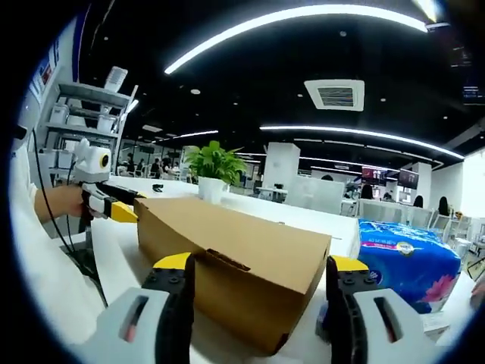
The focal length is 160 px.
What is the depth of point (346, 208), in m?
2.799
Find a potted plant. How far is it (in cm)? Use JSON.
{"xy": [216, 166], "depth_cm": 83.0}
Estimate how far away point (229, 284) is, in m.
0.104
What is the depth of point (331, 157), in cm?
494.2
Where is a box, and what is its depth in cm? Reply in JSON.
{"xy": [260, 267], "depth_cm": 10.4}
